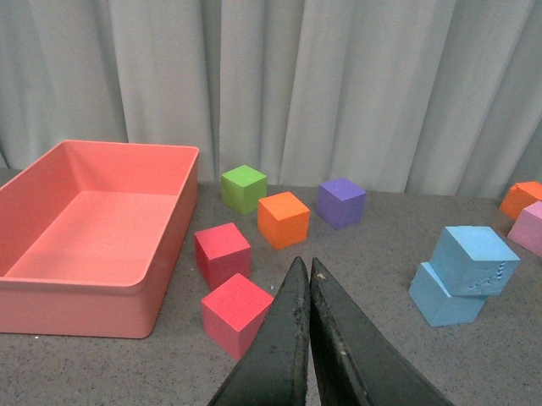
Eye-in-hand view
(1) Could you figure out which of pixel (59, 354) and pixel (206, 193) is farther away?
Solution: pixel (206, 193)
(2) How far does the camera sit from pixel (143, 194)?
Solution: about 647 mm
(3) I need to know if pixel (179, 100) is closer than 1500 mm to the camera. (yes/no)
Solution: yes
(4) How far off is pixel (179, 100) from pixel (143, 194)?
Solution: about 192 mm
